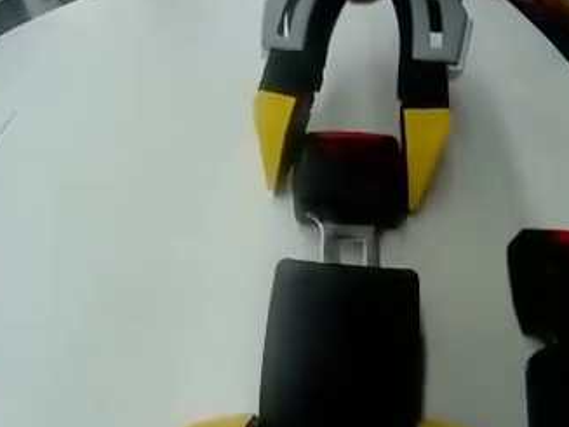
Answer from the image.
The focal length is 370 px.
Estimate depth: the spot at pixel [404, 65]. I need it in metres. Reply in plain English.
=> Estimated at 0.154 meters.
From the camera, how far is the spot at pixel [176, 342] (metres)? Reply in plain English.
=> I'd estimate 0.144 meters.
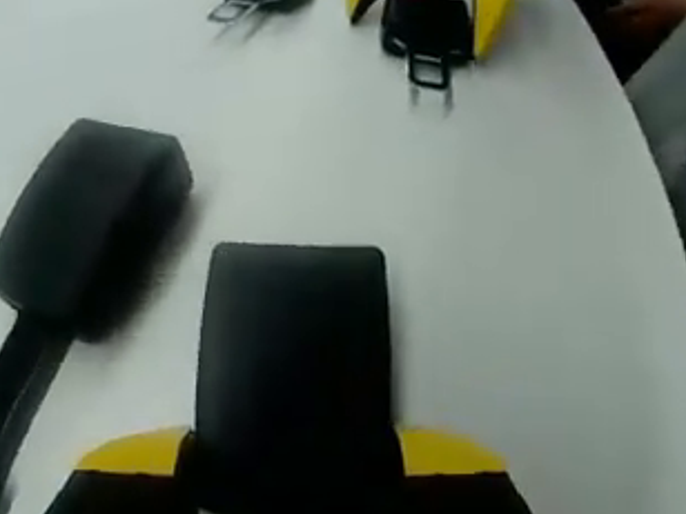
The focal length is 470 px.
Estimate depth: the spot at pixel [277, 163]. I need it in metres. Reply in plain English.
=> Estimated at 0.190 meters.
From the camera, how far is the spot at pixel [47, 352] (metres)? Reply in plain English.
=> I'd estimate 0.129 meters.
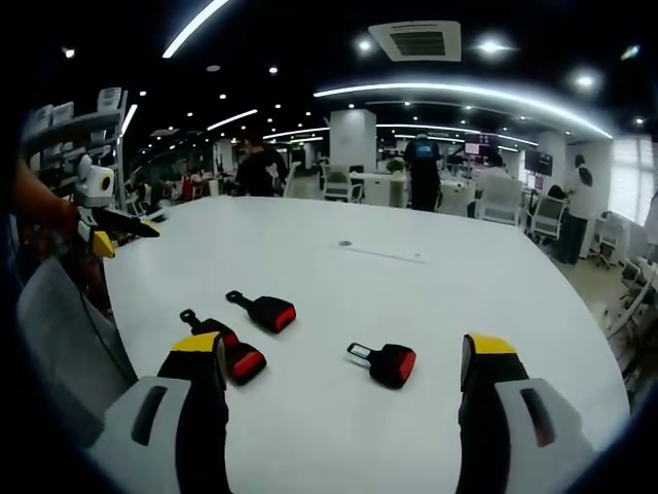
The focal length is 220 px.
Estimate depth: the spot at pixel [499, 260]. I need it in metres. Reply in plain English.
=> Estimated at 0.537 meters.
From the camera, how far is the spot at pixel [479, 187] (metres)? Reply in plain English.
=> I'd estimate 1.927 meters.
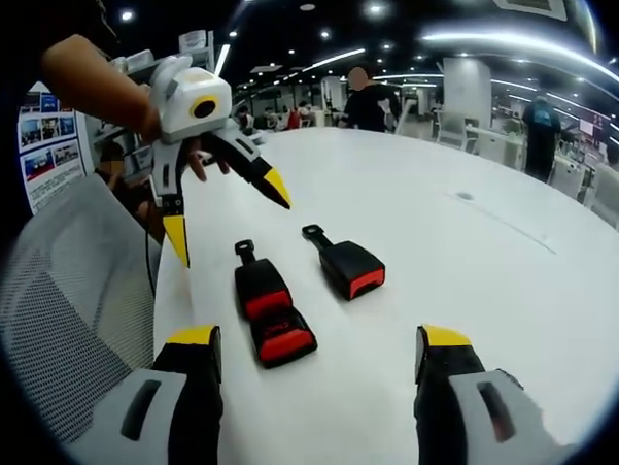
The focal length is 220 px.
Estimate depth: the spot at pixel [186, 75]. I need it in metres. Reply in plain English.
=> Estimated at 0.139 meters.
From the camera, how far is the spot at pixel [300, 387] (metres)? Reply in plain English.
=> I'd estimate 0.149 meters.
